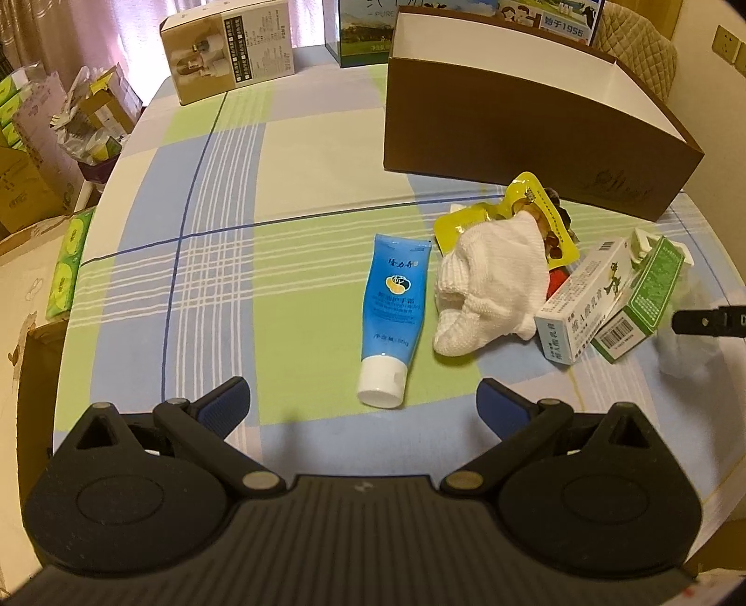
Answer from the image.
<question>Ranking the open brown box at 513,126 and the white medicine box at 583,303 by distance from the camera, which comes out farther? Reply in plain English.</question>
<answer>Comparing the white medicine box at 583,303 and the open brown box at 513,126, the more distant object is the open brown box.</answer>
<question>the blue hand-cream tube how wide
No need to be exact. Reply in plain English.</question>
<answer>The breadth of the blue hand-cream tube is about 39 millimeters.</answer>
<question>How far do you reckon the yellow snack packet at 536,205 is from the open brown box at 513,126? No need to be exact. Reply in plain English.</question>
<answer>As the crow flies, the yellow snack packet to the open brown box at 513,126 is 77 millimeters.</answer>
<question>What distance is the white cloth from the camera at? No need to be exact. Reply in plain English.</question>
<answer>The distance between the lens and the white cloth is 184 millimeters.</answer>
